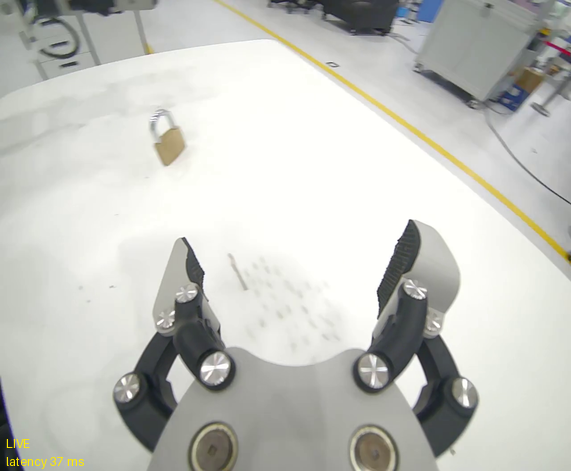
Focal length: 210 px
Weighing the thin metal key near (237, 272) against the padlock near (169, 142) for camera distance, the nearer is the thin metal key.
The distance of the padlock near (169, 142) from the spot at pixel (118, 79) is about twenty-nine centimetres.
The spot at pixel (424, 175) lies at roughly thirty-four centimetres from the camera.
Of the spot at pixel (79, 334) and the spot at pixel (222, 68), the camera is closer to the spot at pixel (79, 334).
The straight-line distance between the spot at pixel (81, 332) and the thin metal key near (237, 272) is fifteen centimetres.
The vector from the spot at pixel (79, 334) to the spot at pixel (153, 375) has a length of eighteen centimetres.
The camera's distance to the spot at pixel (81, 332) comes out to seventeen centimetres.
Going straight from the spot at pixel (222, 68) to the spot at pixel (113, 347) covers fifty-three centimetres.
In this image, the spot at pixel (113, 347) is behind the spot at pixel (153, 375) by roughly ten centimetres.
